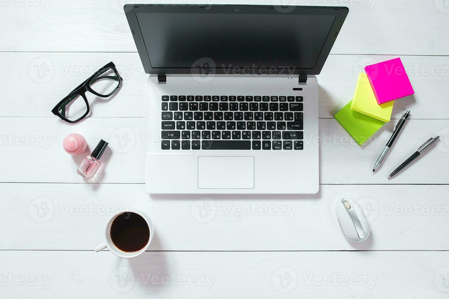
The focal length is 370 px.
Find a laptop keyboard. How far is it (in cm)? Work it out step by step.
Position in the image: (232, 122)
Edges: (162, 122), (302, 122)
Span in the image = 302 - 162 = 140 px
True span ≈ 27.3 cm
Depth = focal length × true span / span in the image = 370 × 27.3 / 140 = 72.2 cm
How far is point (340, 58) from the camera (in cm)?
77.8
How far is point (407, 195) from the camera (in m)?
0.767
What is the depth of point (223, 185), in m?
0.731
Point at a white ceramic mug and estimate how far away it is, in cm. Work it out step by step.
Position in the image: (115, 247)
Edges: (95, 252), (151, 221)
Span in the image = √((151 - 95)² + (252 - 221)²) = 64 px
True span ≈ 11.6 cm
Depth = focal length × true span / span in the image = 370 × 11.6 / 64 = 67.1 cm
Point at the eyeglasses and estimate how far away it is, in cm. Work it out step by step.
Position in the image: (92, 85)
Edges: (60, 117), (117, 71)
Span in the image = √((117 - 60)² + (117 - 71)²) = 73 px
True span ≈ 15.1 cm
Depth = focal length × true span / span in the image = 370 × 15.1 / 73 = 76.5 cm
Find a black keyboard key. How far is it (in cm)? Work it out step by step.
Position in the image: (226, 145)
Edges: (201, 145), (250, 145)
Span in the image = 250 - 201 = 49 px
True span ≈ 9.6 cm
Depth = focal length × true span / span in the image = 370 × 9.6 / 49 = 72.5 cm
